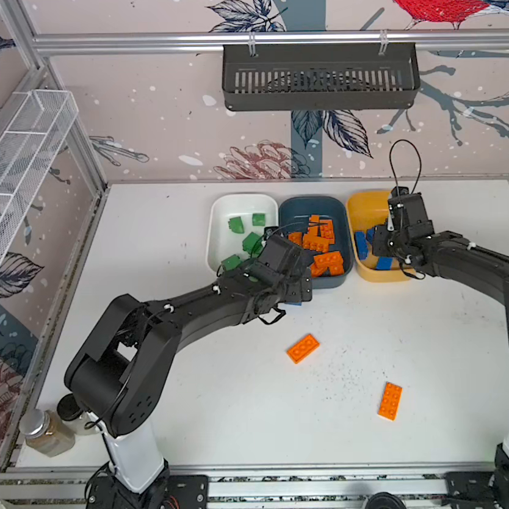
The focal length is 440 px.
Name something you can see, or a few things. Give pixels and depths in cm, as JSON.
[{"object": "orange lego brick lone", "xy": [392, 394], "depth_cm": 85.6}, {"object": "blue lego brick", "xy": [362, 257], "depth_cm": 105.4}, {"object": "orange lego brick", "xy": [332, 260], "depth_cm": 104.1}, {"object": "orange lego brick tilted", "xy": [307, 345], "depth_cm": 92.0}]
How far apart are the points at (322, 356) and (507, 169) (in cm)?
77.1
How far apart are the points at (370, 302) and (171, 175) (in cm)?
66.2
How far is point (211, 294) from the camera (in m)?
0.60
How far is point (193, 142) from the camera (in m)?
1.18
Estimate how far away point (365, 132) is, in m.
1.18
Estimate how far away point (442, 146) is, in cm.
120.7
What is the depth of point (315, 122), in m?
1.15
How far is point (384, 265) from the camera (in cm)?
102.6
